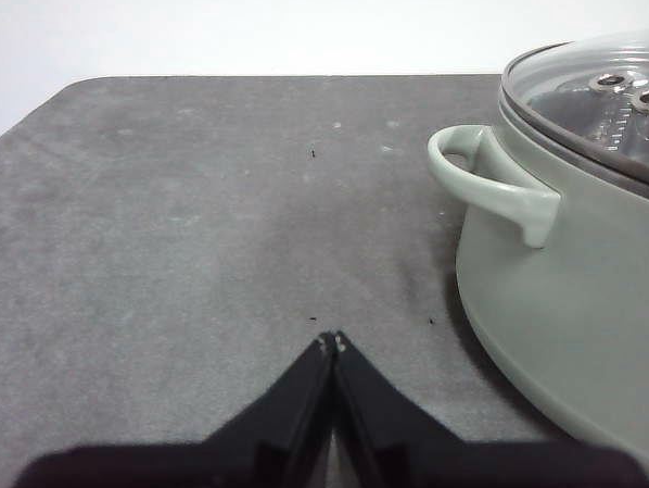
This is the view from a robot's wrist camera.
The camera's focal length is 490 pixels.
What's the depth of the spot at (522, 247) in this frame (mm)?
approximately 207 millimetres
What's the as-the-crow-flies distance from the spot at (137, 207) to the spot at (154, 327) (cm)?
approximately 15.6 centimetres
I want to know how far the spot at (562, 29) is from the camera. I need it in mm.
approximately 724 millimetres
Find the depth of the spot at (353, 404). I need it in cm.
approximately 9.1 centimetres
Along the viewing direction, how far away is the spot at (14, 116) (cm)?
approximately 75.8 centimetres
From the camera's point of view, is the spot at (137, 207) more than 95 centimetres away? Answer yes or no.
no
